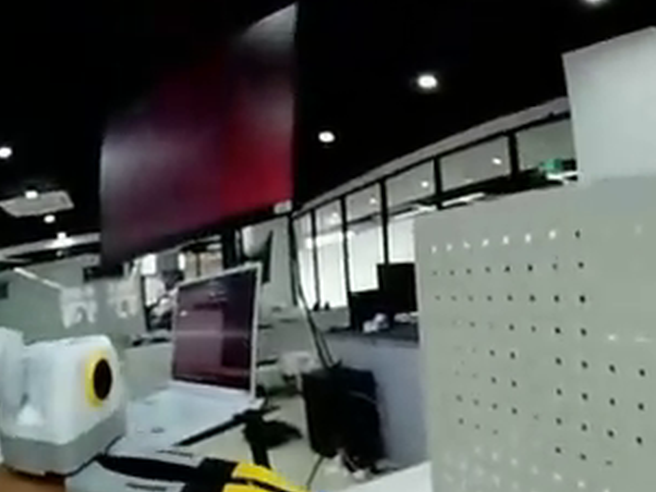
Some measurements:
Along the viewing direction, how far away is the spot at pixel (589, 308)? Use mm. 299 mm
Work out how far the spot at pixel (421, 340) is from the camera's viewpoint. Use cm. 49.3 cm
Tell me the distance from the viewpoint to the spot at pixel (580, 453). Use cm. 29.5 cm
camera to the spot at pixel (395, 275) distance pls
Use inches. 118.9 in
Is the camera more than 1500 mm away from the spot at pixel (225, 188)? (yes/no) no
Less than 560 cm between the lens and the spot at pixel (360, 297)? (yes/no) yes
